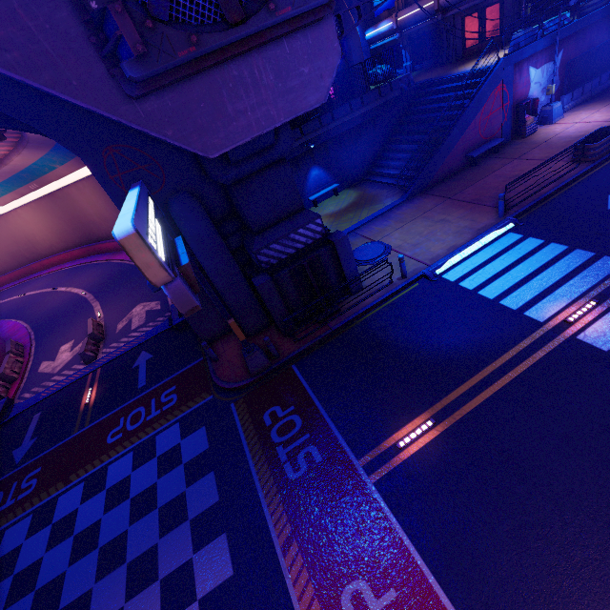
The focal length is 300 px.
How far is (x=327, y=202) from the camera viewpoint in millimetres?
22609

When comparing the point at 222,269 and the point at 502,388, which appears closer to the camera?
the point at 502,388

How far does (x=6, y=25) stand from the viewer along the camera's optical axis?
4906 millimetres

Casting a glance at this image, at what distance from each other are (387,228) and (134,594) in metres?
16.9

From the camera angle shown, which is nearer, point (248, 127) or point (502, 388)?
point (248, 127)

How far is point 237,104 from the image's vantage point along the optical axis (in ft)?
21.9

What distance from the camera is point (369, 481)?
752 centimetres

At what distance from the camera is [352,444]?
8375 millimetres

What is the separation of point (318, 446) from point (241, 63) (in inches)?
375

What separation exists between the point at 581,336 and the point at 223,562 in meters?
11.0

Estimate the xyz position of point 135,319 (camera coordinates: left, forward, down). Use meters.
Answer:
(10.77, 19.42, 0.94)

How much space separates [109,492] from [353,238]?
15.2 meters

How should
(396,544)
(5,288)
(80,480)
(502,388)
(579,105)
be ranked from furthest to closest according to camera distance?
(5,288)
(579,105)
(80,480)
(502,388)
(396,544)

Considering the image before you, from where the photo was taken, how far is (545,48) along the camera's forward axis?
18.2 meters

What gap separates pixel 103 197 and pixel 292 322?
27.4 m

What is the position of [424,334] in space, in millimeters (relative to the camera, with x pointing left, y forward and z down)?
(-4084, 10414, 993)

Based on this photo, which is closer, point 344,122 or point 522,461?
point 522,461

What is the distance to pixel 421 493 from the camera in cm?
695

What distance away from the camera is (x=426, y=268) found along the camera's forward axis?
1279cm

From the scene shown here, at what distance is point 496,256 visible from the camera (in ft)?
39.8

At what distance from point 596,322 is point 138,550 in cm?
1408

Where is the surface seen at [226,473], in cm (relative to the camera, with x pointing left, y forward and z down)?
(233, 904, 499)

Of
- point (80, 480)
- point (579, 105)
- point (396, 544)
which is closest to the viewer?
point (396, 544)
